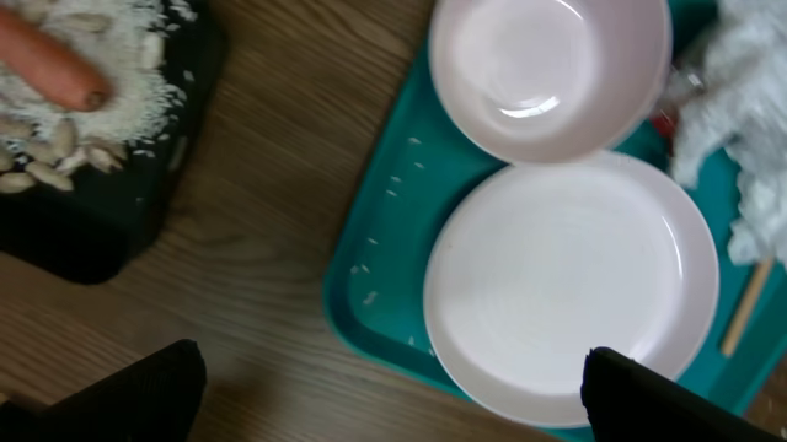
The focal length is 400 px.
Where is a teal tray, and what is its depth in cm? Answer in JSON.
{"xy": [431, 166], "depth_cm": 25.7}
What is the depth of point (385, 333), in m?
0.28
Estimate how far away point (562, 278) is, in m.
0.27
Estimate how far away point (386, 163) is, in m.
0.25
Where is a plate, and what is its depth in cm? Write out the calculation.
Position in the image: (572, 270)
Edges: (426, 315), (717, 268)
Apparent span = √((717 − 426)² + (315 − 268)²) = 295 px
Real span ≈ 18.8 cm
Depth = focal length × real span ÷ apparent span = 400 × 18.8 ÷ 295 = 25.5 cm
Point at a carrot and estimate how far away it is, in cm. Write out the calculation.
Position in the image: (53, 69)
Edges: (30, 84), (62, 43)
Apparent span = √((62 − 30)² + (84 − 43)²) = 52 px
Real span ≈ 2.9 cm
Depth = focal length × real span ÷ apparent span = 400 × 2.9 ÷ 52 = 22.3 cm
